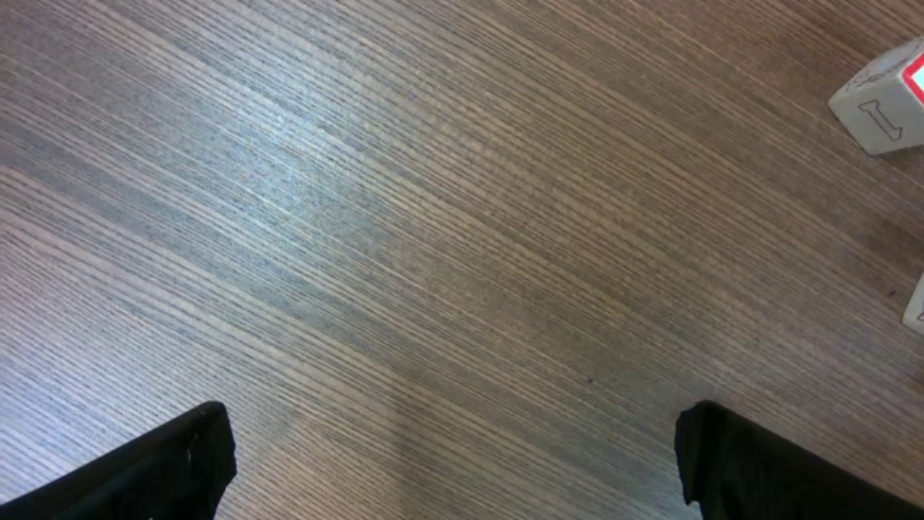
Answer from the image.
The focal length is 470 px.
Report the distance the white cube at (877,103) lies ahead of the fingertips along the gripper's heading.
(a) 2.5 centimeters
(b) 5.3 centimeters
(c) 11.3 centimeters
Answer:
c
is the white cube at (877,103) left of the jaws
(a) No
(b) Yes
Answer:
a
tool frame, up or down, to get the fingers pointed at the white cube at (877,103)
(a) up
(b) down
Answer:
a
